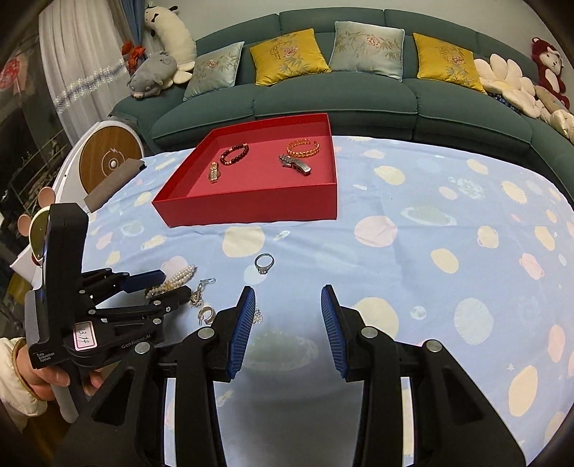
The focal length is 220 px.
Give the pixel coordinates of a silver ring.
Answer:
(264, 263)

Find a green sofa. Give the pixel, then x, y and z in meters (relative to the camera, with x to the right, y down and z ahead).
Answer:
[323, 93], at (0.147, -0.561, 0.759)

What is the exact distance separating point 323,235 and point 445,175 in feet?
0.741

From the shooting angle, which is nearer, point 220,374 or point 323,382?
point 220,374

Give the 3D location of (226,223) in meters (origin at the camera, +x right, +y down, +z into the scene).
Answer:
(-0.076, -0.012, 0.269)

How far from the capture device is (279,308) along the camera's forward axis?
18.6cm

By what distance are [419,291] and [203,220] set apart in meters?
0.258

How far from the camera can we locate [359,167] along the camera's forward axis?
0.305 metres

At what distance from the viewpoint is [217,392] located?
0.138 m

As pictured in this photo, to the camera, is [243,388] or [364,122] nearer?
[243,388]

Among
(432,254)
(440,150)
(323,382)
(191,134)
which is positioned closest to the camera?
(323,382)

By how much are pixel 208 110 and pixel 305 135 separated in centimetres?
78.8

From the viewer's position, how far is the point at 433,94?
0.633 metres

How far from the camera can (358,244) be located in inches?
8.54

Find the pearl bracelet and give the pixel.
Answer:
(179, 275)

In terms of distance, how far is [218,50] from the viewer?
1050 millimetres

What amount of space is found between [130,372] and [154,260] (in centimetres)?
23.4

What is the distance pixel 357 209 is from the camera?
0.250 m

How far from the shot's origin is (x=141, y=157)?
42.40 inches

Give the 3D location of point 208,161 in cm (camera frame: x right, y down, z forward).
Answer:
(-15.3, -13.9, 39.5)
